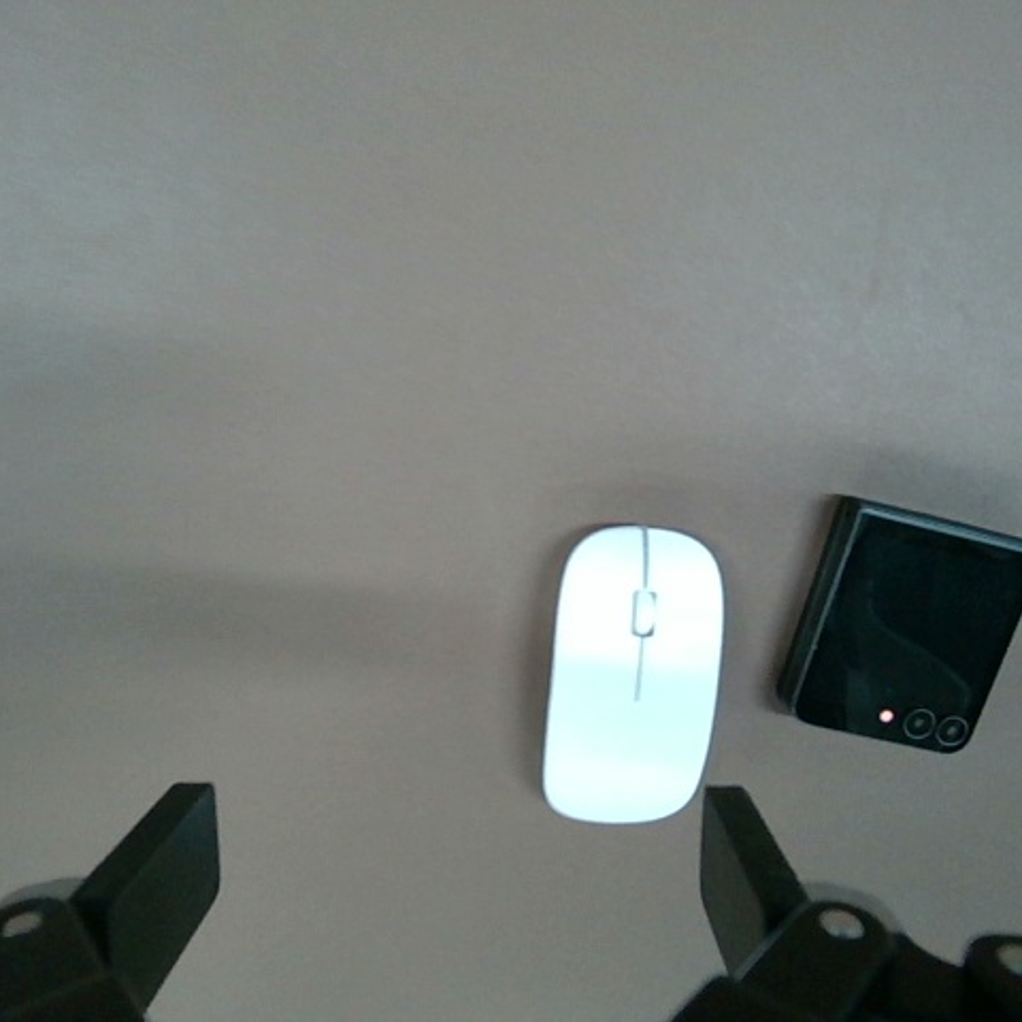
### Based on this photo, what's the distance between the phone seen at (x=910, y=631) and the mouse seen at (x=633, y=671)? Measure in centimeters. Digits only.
10.4

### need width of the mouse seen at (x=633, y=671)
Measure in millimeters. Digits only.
59

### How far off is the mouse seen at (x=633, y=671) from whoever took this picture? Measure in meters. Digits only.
0.280

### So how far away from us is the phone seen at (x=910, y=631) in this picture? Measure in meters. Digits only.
0.296

